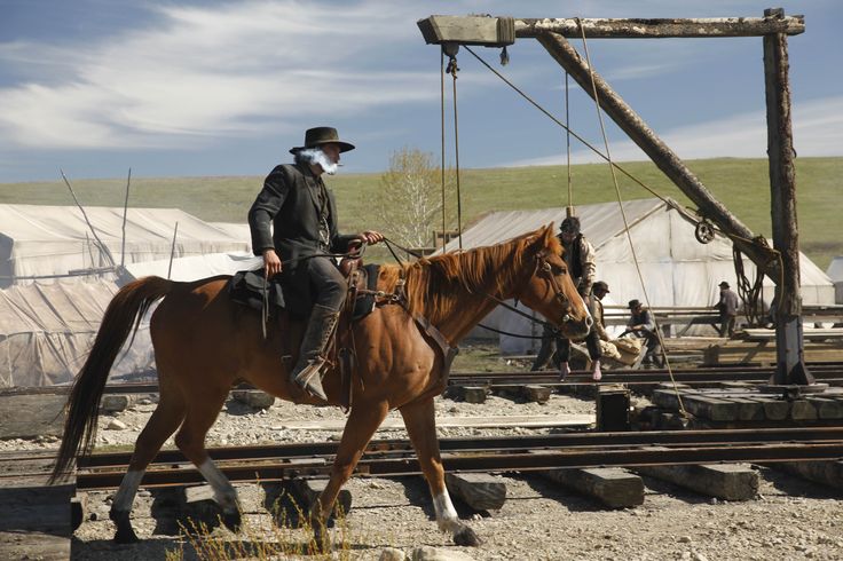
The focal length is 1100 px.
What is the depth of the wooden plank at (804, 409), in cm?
1138.3
